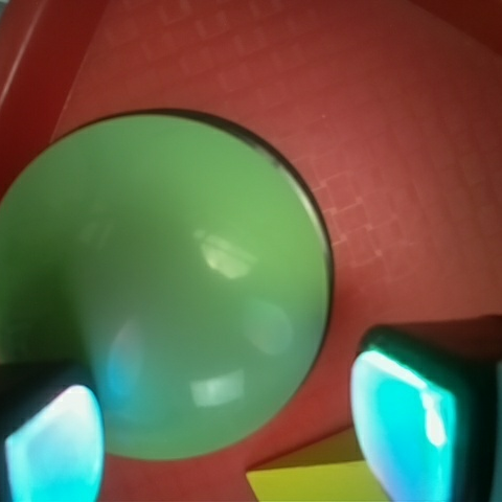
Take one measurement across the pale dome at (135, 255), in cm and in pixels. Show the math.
Actual size ≈ 6.7 cm
Opposite edges: (29, 166), (296, 390)
Apparent size = √((296 − 29)² + (390 − 166)²) = 349 px
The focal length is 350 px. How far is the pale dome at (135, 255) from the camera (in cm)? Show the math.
Depth = focal length × actual size ÷ apparent size = 350 × 6.7 ÷ 349 = 6.7 cm
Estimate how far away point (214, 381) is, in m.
0.066
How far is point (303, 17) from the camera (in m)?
0.093
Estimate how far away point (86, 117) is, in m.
0.092
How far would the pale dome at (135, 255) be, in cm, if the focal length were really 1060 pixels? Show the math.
Depth = focal length × actual size ÷ apparent size = 1060 × 6.7 ÷ 349 = 20.3 cm
